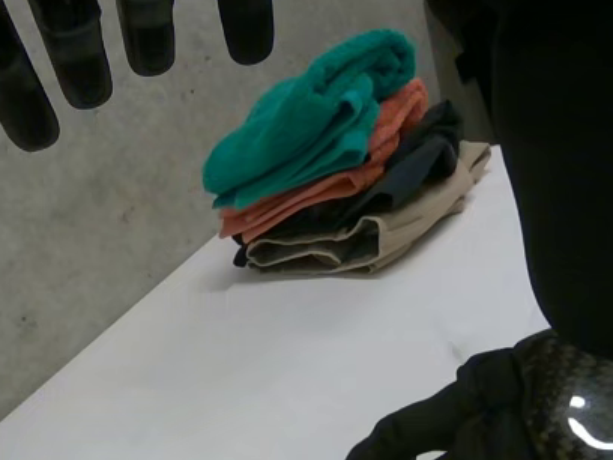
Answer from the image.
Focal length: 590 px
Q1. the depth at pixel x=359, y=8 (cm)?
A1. 140.0 cm

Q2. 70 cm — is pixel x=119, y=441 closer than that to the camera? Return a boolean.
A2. true

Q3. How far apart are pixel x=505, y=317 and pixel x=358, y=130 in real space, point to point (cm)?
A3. 19.6 cm

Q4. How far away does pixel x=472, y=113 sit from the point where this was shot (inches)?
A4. 73.8 in

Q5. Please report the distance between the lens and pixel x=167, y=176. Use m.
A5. 0.877 m

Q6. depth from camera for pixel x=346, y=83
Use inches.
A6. 20.0 in

